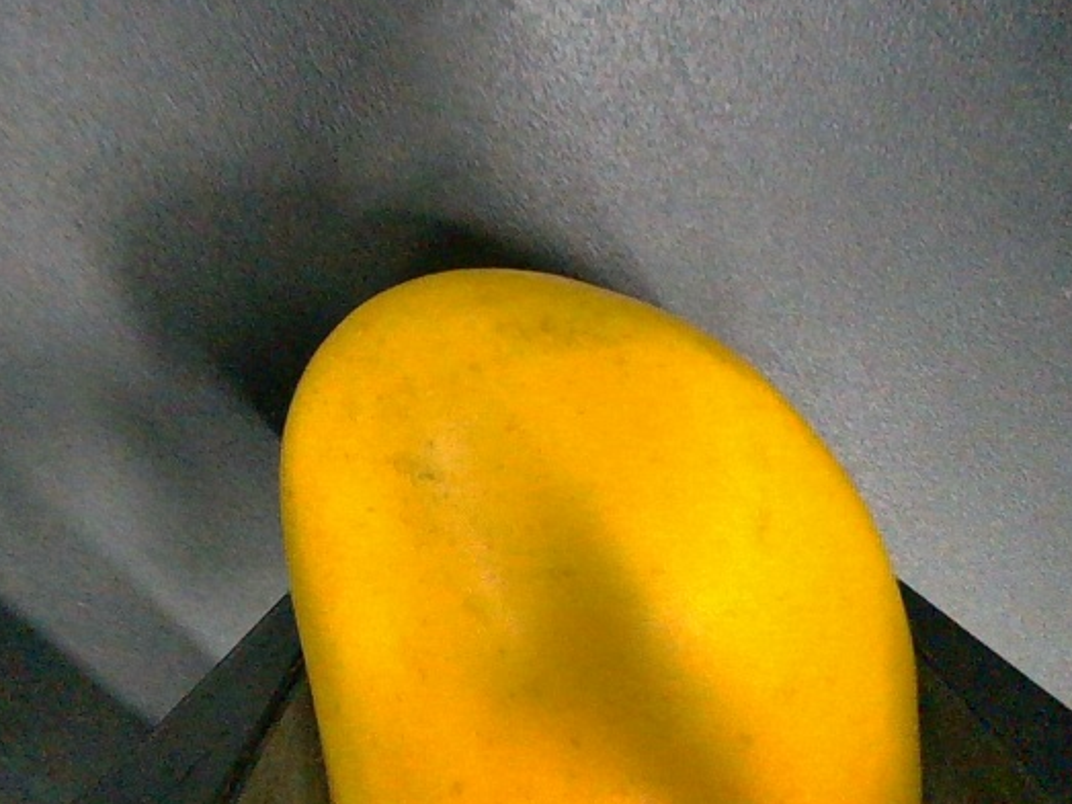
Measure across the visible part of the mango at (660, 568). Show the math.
Real size ≈ 5.5 cm
Edges: (290, 568), (890, 568)
Size in the image = 890 - 290 = 600 px
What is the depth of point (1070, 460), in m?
0.119
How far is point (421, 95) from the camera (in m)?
0.085
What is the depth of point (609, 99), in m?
0.088
